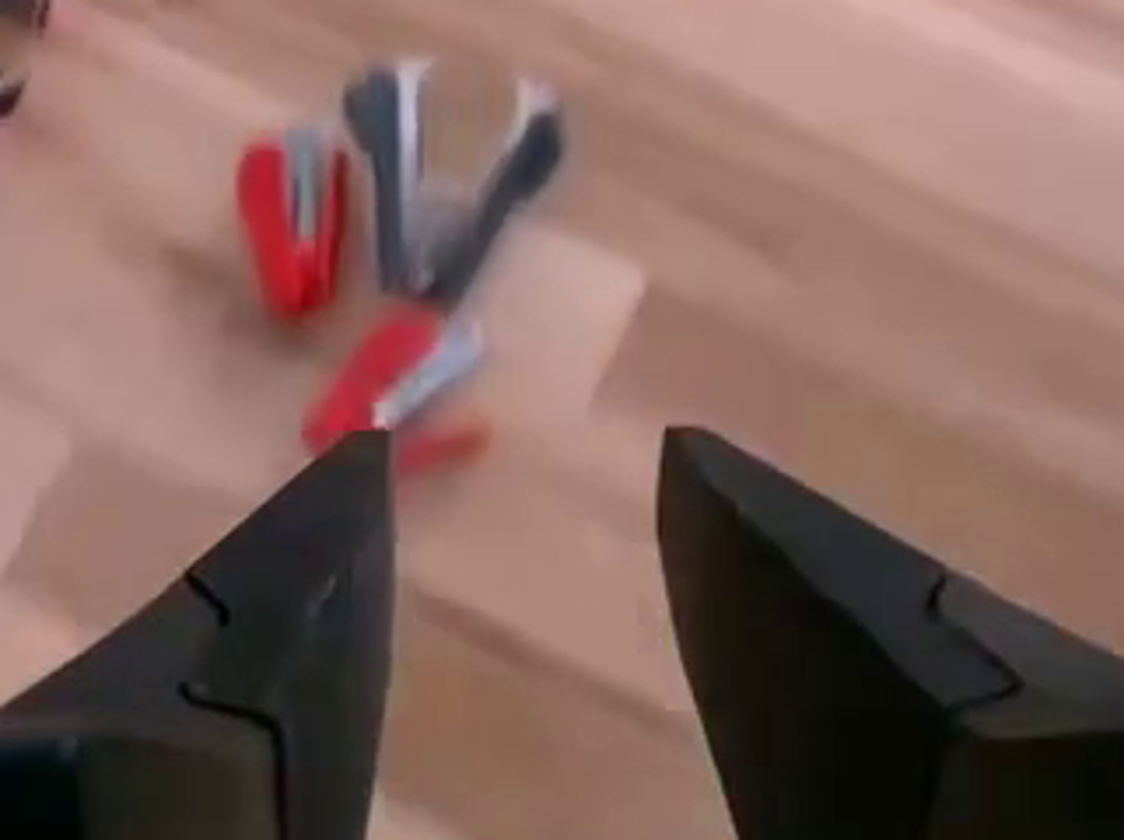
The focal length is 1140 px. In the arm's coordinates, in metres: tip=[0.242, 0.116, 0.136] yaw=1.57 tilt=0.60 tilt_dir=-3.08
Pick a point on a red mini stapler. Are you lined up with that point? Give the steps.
Red mini stapler: pixel (292, 183)
Going straight down, the gripper lands at: (505, 523)
Gap right in the image: about -0.049 m
Gap up in the image: about 0.078 m
Image right, in the arm's axes = (cos(yaw), sin(yaw)) = (cos(1.57), sin(1.57)) = (0.001, 1.000)
Image up, in the arm's axes = (-sin(yaw), cos(yaw)) = (-1.000, 0.001)
Move = gap right * image right + gap up * image up = -0.049 * (0.001, 1.000) + 0.078 * (-1.000, 0.001) = (-0.078, -0.049) m
Goal = tip + move = (0.242, 0.116) + (-0.078, -0.049) = (0.164, 0.067) m
Distance to move = sqrt((-0.078)^2 + (-0.049)^2) = 0.092 m
Lined up (within 0.02 m)? 0.092 >= 0.02, so no
